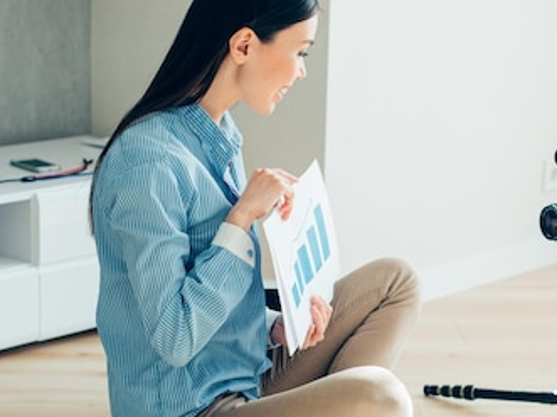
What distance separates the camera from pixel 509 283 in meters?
3.72

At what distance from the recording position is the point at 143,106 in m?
2.18

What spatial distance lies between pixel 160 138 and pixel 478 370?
1135mm

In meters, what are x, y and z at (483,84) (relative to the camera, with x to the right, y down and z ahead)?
(0.52, -0.31, 3.59)

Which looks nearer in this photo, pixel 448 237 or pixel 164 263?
pixel 164 263

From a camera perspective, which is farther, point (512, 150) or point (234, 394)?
point (512, 150)

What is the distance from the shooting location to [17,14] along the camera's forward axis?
3.41m

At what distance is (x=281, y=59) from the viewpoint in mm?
2157

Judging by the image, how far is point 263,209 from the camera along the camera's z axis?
2.10 metres

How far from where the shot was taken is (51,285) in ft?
10.1

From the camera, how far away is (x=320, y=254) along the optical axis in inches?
90.7

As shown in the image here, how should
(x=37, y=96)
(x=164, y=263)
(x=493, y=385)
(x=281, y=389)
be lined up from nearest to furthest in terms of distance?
(x=164, y=263) < (x=281, y=389) < (x=493, y=385) < (x=37, y=96)

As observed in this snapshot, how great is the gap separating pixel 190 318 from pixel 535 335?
141cm

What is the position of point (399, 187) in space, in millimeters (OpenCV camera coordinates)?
(292, -51, 3429)

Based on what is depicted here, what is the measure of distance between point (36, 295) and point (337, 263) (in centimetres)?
92

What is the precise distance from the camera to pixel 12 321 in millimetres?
3032

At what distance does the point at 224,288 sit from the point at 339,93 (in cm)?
122

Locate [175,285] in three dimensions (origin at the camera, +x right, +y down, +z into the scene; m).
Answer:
(-0.15, 0.11, 2.05)

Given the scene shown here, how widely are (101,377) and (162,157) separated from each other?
96 cm

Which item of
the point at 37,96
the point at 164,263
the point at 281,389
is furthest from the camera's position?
the point at 37,96

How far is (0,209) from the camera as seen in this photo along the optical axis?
307cm

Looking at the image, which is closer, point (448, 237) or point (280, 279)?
point (280, 279)
